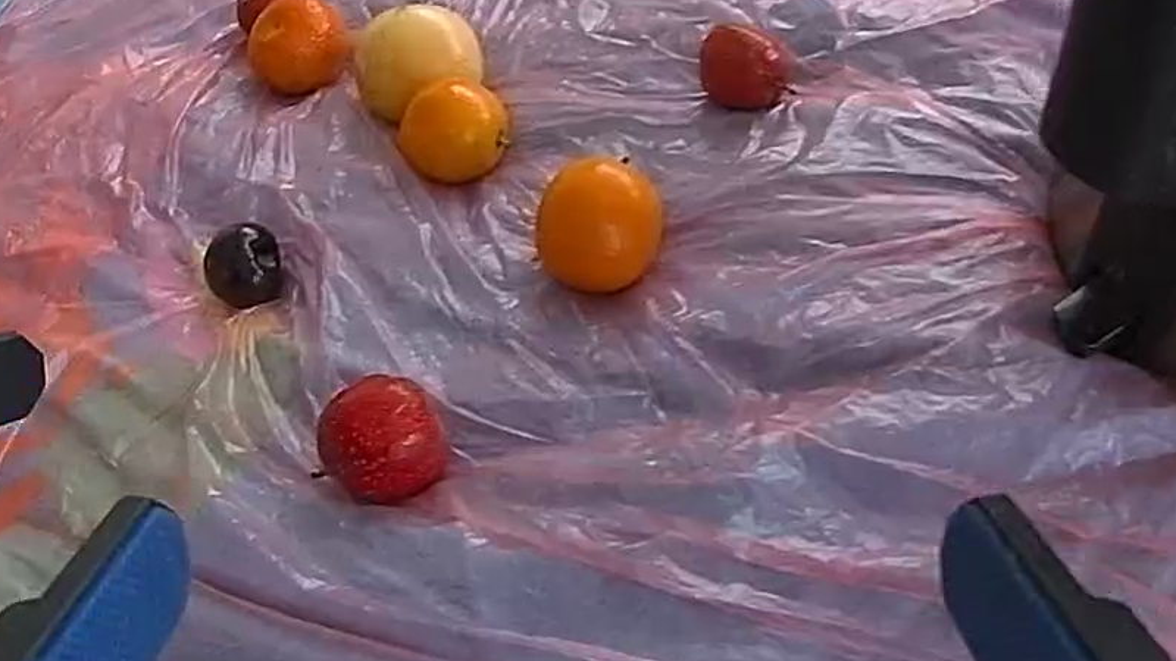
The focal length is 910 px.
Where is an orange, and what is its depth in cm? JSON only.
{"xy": [603, 212], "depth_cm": 27.2}
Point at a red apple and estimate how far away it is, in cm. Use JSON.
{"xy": [382, 444], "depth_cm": 23.0}
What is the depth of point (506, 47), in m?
0.37
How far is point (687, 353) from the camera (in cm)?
25.6
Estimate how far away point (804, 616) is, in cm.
19.5
